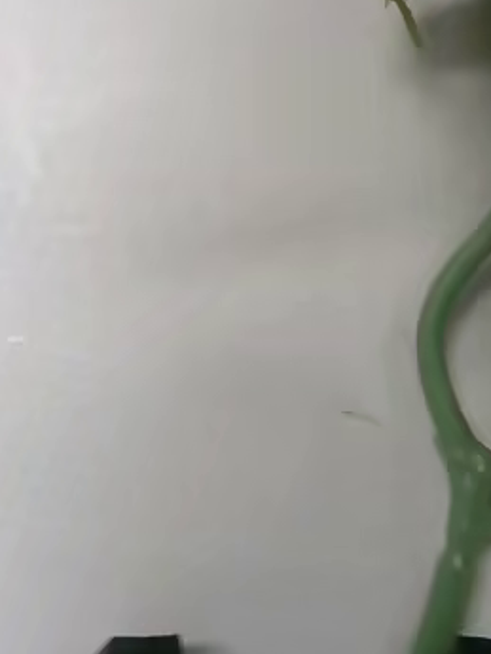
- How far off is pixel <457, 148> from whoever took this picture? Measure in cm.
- Approx. 11.5 centimetres.
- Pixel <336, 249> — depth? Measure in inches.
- Approx. 4.5 inches.
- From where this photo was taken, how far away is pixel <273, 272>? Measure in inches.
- Approx. 4.5 inches.
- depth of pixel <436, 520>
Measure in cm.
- Approx. 10.8 centimetres.
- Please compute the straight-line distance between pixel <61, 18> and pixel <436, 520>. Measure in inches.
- Approx. 3.9 inches.
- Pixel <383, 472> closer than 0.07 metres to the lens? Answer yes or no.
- No.
